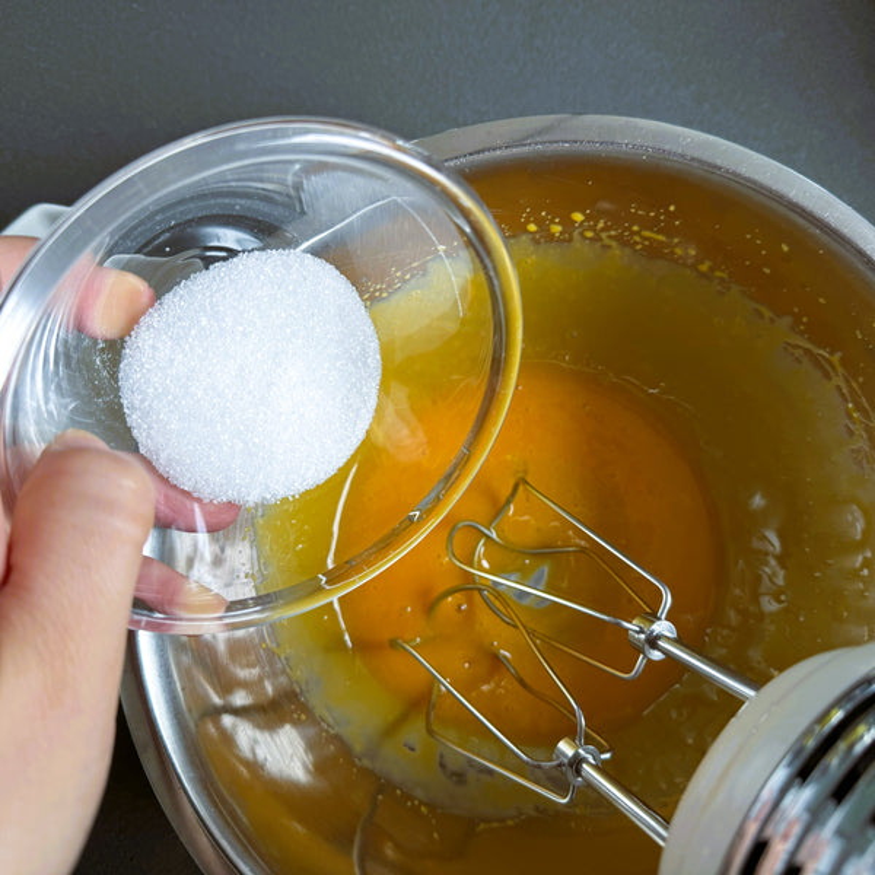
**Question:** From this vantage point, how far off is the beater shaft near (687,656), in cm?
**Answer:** approx. 43.5 centimeters

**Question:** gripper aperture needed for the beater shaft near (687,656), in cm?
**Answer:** approx. 0.6 centimeters

